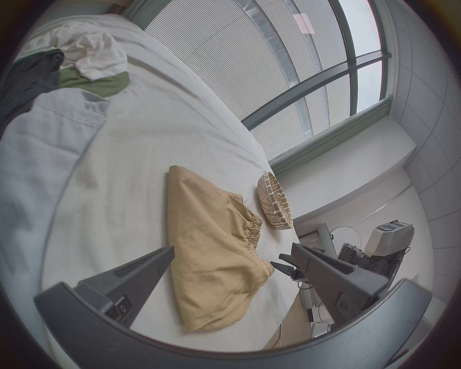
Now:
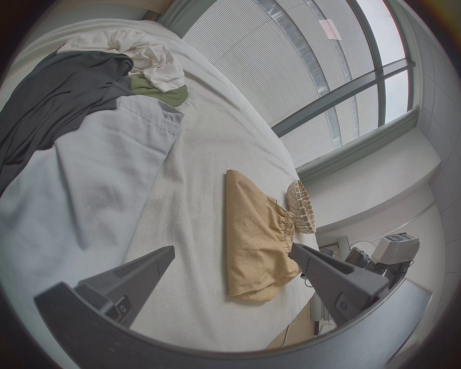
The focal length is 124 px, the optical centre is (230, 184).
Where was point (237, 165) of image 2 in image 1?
[188, 160]
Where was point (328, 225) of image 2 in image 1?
[304, 215]
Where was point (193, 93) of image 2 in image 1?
[137, 80]
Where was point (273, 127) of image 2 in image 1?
[242, 121]
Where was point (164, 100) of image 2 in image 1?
[92, 89]
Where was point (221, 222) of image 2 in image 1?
[160, 237]
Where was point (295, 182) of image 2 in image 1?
[265, 175]
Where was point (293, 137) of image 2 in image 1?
[262, 130]
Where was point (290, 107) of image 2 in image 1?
[259, 99]
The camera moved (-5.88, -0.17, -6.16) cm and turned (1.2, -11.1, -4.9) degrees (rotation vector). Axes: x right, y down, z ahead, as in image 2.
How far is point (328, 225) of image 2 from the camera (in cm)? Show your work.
Same point in image 1: (304, 215)
Lens distortion: too large to triangulate
Depth: about 154.9 cm
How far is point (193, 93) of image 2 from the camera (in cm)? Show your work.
Same point in image 1: (137, 80)
Lens distortion: too large to triangulate
Depth: about 33.0 cm
